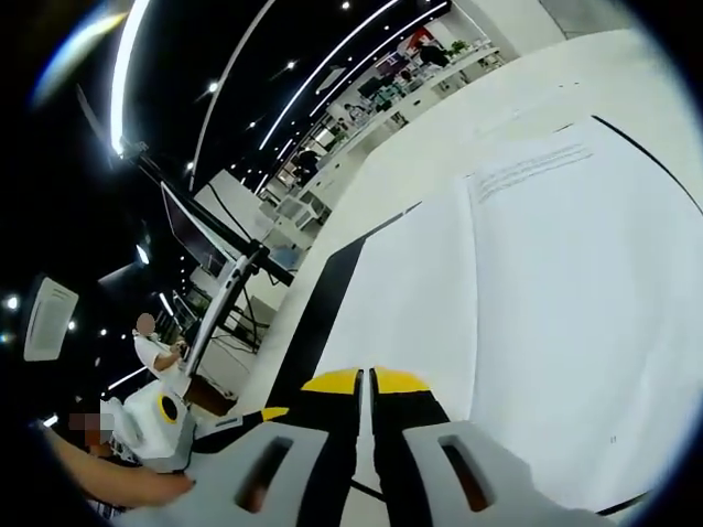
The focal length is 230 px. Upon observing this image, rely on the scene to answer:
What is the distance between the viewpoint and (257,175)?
499.5 cm

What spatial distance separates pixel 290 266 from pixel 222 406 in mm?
2441

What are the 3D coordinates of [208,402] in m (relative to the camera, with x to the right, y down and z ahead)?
(-1.270, 1.207, 1.481)

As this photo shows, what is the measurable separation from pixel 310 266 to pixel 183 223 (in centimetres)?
31.8

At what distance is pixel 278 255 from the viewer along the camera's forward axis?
3723 mm

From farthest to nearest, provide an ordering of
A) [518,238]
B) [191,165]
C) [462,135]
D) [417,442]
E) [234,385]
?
[191,165] > [234,385] > [462,135] > [518,238] > [417,442]

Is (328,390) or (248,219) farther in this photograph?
(248,219)

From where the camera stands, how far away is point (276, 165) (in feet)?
16.685

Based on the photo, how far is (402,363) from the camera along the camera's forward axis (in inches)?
6.07

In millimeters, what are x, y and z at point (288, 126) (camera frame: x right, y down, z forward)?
(-1600, -3407, 4909)

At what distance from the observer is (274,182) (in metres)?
5.166

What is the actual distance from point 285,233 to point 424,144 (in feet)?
10.626

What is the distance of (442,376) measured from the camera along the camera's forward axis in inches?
4.76

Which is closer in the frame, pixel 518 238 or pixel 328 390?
pixel 328 390

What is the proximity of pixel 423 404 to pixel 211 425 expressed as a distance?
224mm

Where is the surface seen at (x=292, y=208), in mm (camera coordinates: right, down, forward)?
(-845, -780, 3193)

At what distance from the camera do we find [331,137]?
17.068ft

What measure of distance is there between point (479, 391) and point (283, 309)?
0.438 m

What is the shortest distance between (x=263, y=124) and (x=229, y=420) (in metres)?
5.552

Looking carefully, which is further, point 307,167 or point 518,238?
point 307,167

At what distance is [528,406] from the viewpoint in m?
0.068

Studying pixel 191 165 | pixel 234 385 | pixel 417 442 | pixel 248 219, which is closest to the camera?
pixel 417 442

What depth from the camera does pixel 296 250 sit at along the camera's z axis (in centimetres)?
393.7
